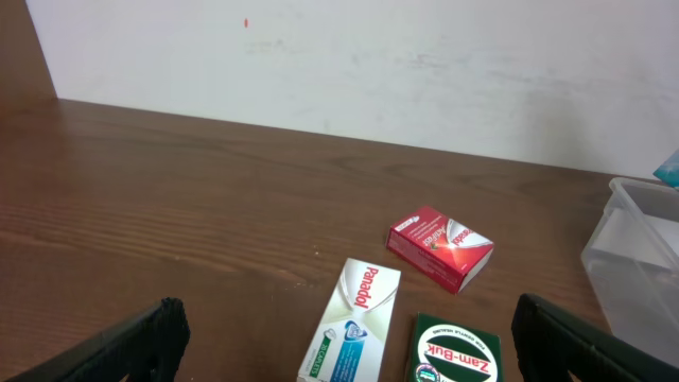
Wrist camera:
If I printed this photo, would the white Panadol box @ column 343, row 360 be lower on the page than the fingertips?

yes

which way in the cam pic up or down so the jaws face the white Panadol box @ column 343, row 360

down

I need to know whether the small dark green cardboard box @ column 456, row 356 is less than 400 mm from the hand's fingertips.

yes

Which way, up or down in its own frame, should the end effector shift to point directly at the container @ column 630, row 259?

down

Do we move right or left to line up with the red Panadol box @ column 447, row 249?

right

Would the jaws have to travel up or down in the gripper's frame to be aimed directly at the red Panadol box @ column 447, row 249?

down

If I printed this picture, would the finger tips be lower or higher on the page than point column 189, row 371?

higher

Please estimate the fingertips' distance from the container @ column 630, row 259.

~327 mm

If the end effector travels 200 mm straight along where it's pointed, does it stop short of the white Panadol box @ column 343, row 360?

no

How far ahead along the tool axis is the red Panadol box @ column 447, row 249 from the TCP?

~207 mm

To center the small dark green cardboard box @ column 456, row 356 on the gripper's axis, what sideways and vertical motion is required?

right 83 mm, then down 141 mm

